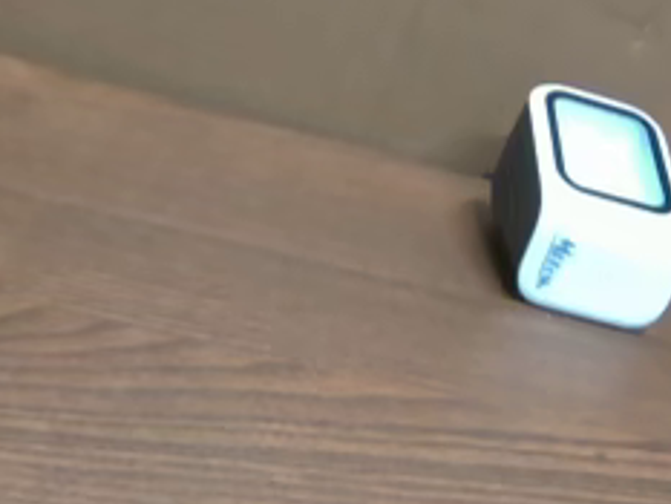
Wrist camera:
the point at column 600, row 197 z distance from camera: 53 cm
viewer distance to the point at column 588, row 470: 42 cm
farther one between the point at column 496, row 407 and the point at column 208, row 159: the point at column 208, row 159
